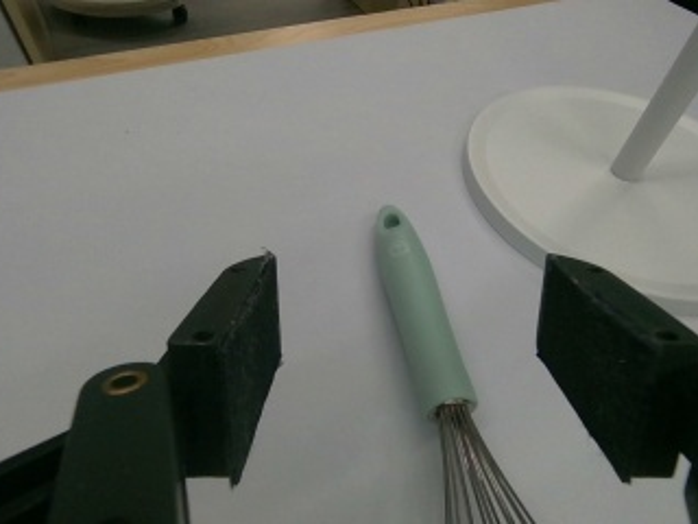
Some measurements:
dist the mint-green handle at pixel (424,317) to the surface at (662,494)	11.7 cm.
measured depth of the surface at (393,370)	21.4 cm.
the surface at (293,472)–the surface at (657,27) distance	55.8 cm.
